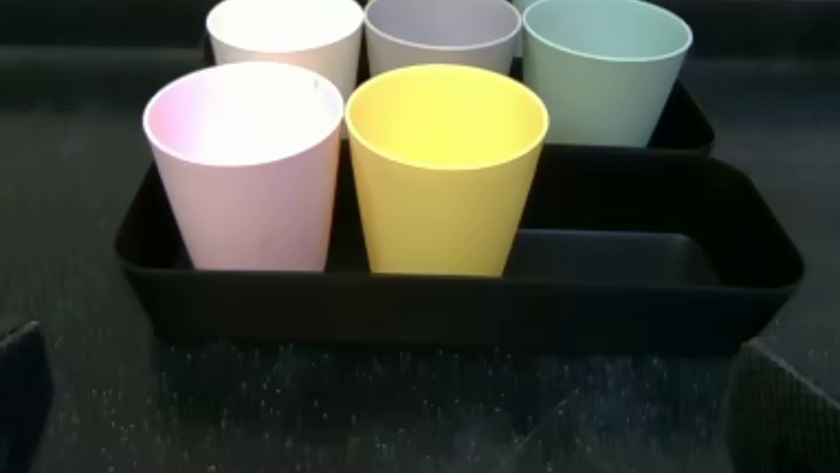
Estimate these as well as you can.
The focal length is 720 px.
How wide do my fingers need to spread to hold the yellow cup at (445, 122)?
Approximately 6.5 cm.
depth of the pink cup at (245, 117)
I'd estimate 30.7 cm.
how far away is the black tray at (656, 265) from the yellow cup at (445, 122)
Roughly 12.1 cm.
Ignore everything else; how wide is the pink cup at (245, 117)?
I'd put it at 6.5 cm.
